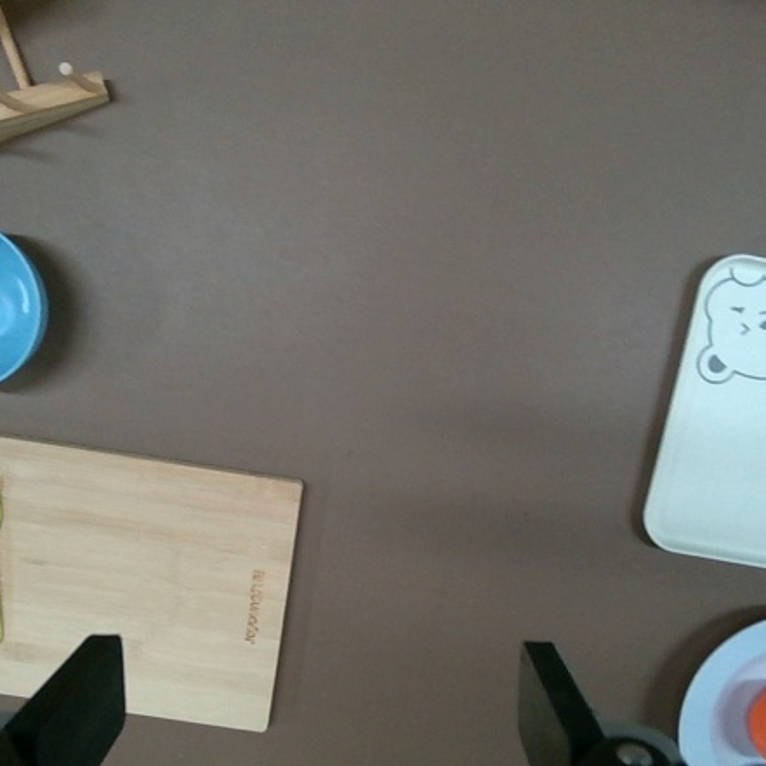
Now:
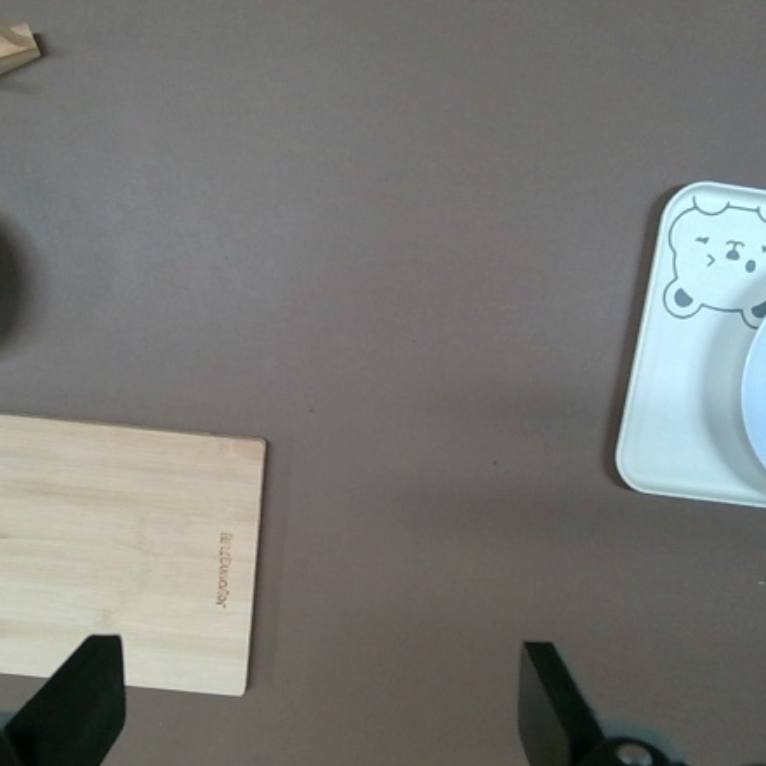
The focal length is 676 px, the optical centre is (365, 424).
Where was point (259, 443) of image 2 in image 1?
[297, 485]
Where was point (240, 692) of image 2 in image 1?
[262, 728]
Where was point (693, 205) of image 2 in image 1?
[731, 276]
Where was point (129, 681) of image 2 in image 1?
[153, 712]
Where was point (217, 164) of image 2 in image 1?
[273, 212]
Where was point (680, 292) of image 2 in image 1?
[713, 359]
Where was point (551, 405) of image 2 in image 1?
[583, 461]
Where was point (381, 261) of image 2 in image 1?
[426, 314]
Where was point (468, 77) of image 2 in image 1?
[519, 142]
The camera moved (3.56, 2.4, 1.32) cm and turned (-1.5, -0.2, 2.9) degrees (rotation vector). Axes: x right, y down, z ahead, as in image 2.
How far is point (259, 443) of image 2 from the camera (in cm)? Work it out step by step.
Same point in image 1: (297, 485)
Lens distortion: small
Corrected for the turn = (297, 485) rotated by (1.5, 0.2, -2.9) degrees = (302, 470)
Shift in x = 302 - 259 = 43 px
Pixels from centre = 302 - 365 = -63 px
Depth = (focal length · move right - pixels from centre · move ahead) / shift = (676 · 3.56 - (-63) · 1.32) / 43 = (2406.56 - (-83.16)) / 43 = 2489.72 / 43 = 57.9 cm
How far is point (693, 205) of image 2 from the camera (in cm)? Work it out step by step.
Same point in image 1: (731, 276)
Lens distortion: small
Corrected for the turn = (731, 276) rotated by (1.5, 0.2, -2.9) degrees = (728, 238)
Shift in x = 728 - 693 = 35 px
Pixels from centre = 728 - 365 = 363 px
Depth = (focal length · move right - pixels from centre · move ahead) / shift = (676 · 3.56 - 363 · 1.32) / 35 = (2406.56 - 479.16) / 35 = 1927.4 / 35 = 55.1 cm
